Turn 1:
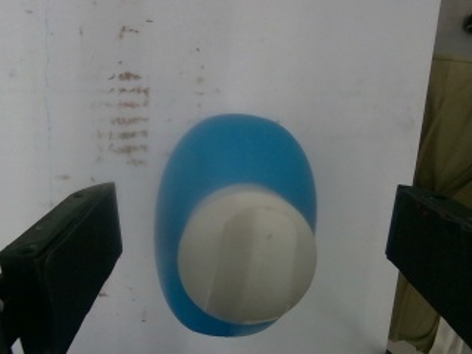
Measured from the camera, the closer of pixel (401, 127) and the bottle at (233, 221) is the bottle at (233, 221).
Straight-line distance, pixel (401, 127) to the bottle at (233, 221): 25.7 centimetres.
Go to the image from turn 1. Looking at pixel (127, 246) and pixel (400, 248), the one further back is pixel (127, 246).
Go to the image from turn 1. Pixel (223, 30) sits 25.1 centimetres from the camera.
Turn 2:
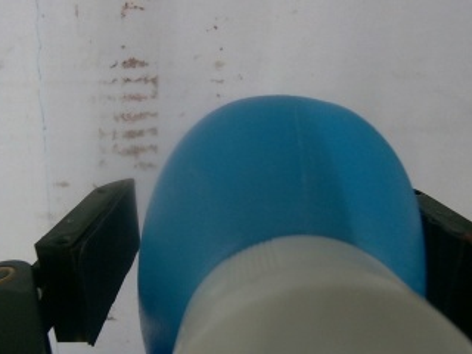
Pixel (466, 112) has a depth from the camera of 22.3 centimetres.
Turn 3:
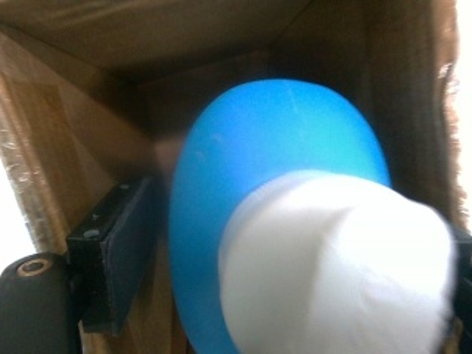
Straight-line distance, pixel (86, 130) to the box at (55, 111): 2.0 centimetres.
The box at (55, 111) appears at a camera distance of 8.7 centimetres.
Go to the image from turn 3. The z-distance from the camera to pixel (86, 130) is 10.7 centimetres.
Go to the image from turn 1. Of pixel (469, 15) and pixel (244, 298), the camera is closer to pixel (244, 298).
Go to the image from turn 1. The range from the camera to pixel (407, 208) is 9.1 centimetres.
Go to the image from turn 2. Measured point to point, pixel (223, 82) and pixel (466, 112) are 16.6 centimetres apart.
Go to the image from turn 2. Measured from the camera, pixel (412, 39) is 21.3 centimetres away.
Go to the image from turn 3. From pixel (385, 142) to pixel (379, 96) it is 1.4 centimetres.
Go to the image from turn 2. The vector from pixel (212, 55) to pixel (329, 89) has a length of 8.0 centimetres.
